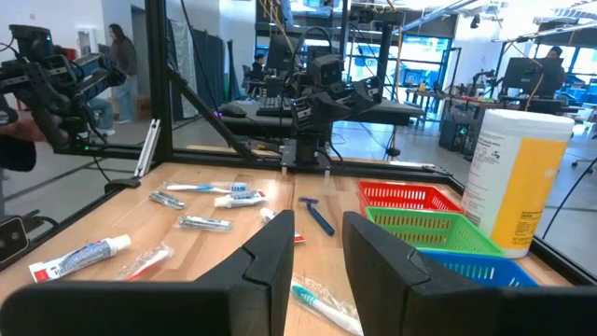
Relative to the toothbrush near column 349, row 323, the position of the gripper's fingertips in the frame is higher.
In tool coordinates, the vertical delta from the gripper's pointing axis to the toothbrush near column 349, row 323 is 196 mm down.
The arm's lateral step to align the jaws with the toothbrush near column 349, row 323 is 43 mm right.
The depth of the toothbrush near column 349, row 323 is 305 mm.
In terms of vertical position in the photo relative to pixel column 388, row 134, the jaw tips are further down.
